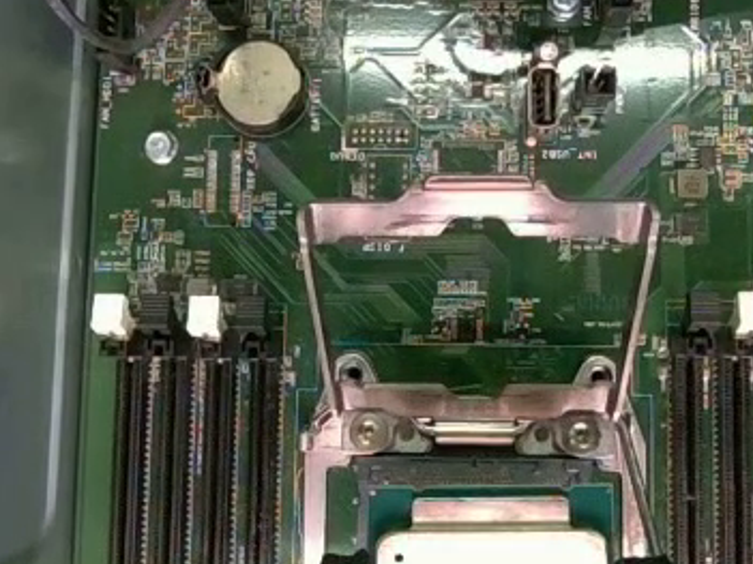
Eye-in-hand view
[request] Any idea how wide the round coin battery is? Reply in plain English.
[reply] About 20 mm, judging by the image.
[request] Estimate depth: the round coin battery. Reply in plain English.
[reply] 195 mm or so.
